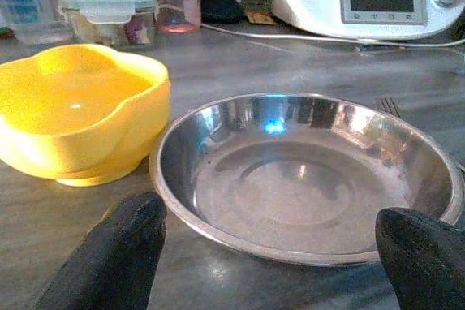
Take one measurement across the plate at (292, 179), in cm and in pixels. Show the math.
True size ≈ 15.3 cm
Edge pixels: (152, 177), (463, 182)
Apparent size = √((463 - 152)² + (182 - 177)²) = 311 px
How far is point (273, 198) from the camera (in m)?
0.190
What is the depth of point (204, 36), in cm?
47.6
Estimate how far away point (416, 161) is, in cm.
19.5
